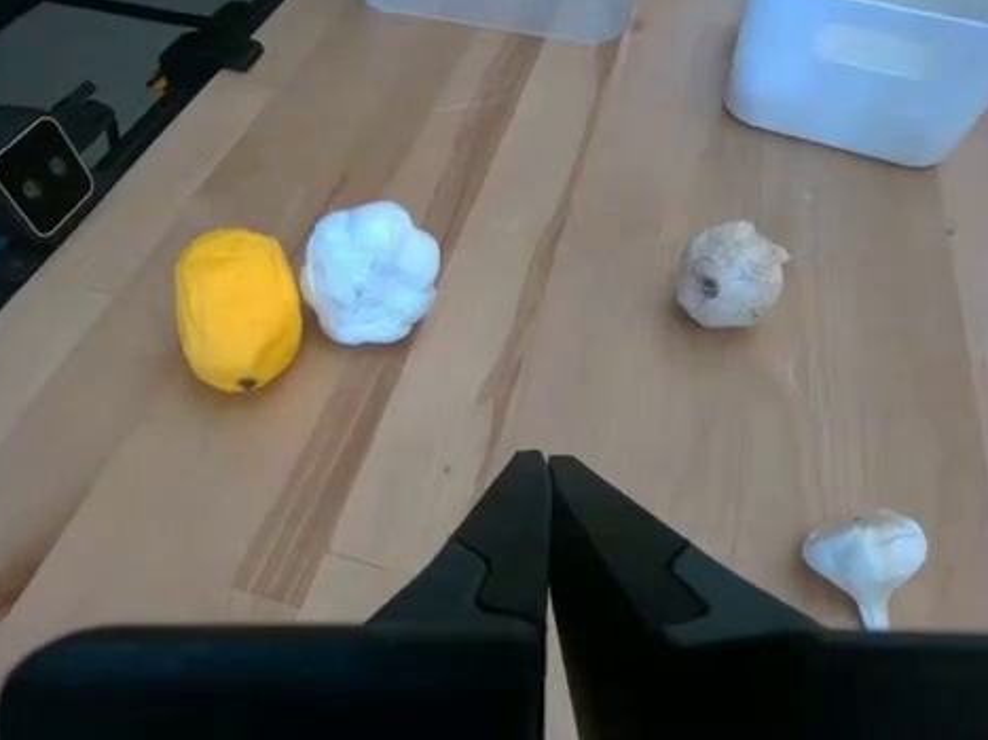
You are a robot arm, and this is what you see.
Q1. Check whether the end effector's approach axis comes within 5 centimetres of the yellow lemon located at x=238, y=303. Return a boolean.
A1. False

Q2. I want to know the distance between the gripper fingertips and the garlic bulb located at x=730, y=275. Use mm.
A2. The fingertips are 195 millimetres from the garlic bulb located at x=730, y=275.

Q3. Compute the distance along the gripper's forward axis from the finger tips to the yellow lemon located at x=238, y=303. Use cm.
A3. Around 15.0 centimetres forward.

